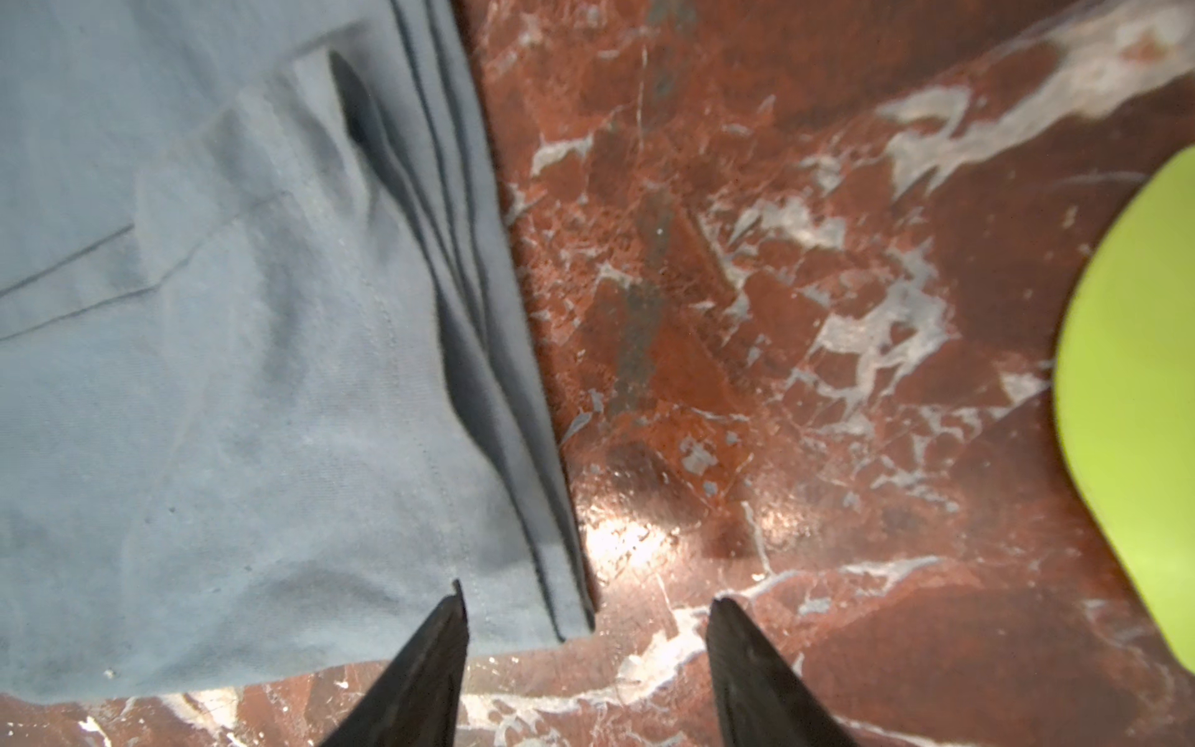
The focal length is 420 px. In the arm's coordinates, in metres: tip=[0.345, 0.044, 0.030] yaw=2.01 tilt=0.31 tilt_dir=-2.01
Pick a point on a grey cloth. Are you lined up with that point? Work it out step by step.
Grey cloth: pixel (280, 444)
Going straight down, the gripper lands at: (594, 554)
Gap right in the picture ~ -0.080 m
Gap up in the picture ~ 0.029 m
Picture right, in the arm's axes = (cos(yaw), sin(yaw)) = (cos(2.01), sin(2.01)) = (-0.425, 0.905)
Picture up, in the arm's axes = (-sin(yaw), cos(yaw)) = (-0.905, -0.425)
Move = gap right * picture right + gap up * picture up = -0.080 * (-0.425, 0.905) + 0.029 * (-0.905, -0.425) = (0.008, -0.085) m
Target = tip + move = (0.345, 0.044) + (0.008, -0.085) = (0.353, -0.041) m
Distance to move = sqrt(0.008**2 + (-0.085)**2) = 0.085 m
Lined up (within 0.02 m)? 0.085 >= 0.02, so no
